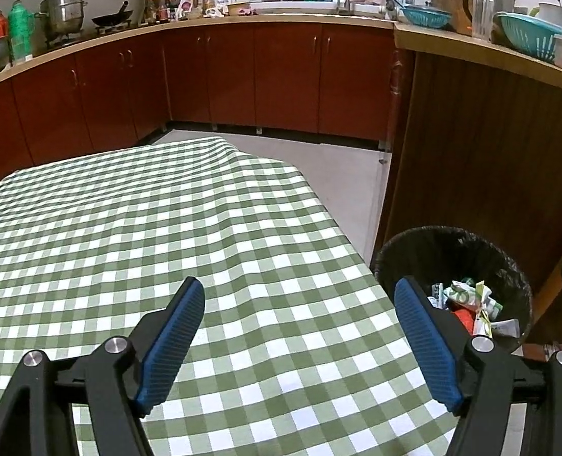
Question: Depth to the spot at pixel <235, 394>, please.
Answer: approx. 197 millimetres

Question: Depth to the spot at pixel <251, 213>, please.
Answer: approx. 348 millimetres

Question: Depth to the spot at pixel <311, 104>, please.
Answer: approx. 1699 millimetres

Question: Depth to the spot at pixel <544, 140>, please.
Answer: approx. 479 millimetres

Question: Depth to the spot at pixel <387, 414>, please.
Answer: approx. 178 millimetres

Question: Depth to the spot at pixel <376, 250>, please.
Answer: approx. 844 millimetres

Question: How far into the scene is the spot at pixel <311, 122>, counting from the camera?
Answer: approx. 1770 millimetres

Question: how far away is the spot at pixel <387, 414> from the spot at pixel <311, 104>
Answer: approx. 1737 millimetres

